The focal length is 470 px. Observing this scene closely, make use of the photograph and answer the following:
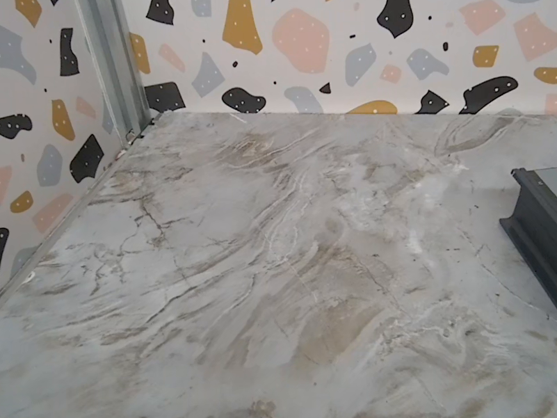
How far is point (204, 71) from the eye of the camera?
51.8 centimetres

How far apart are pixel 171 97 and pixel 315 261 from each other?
1.043 ft

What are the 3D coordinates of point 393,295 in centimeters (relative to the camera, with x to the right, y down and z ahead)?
(6.8, 4.9, 27.5)

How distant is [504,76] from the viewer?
0.461 metres

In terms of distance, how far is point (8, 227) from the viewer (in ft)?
1.283

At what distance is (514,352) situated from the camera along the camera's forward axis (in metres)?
0.237

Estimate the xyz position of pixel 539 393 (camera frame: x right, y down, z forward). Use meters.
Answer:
(0.123, 0.082, 0.218)

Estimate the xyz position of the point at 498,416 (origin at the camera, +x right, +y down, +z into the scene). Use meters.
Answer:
(0.100, 0.090, 0.211)

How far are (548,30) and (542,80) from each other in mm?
42

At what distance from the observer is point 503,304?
26.2 cm

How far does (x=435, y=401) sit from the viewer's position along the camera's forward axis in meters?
0.219

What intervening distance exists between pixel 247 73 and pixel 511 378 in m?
0.383

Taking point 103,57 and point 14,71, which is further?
point 103,57

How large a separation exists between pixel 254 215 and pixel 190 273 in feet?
0.225

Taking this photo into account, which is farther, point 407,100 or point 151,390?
point 407,100

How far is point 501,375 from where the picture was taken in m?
0.227

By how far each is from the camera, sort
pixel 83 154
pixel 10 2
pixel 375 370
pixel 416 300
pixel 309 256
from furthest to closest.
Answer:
pixel 83 154 → pixel 10 2 → pixel 309 256 → pixel 416 300 → pixel 375 370

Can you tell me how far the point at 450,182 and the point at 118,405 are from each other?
0.273 m

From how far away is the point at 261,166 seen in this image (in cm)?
40.3

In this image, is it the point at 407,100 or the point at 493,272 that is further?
the point at 407,100

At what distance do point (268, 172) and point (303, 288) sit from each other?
0.136 meters

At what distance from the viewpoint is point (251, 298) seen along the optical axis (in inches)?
11.15

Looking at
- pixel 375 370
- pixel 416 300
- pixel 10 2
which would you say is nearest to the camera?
pixel 375 370
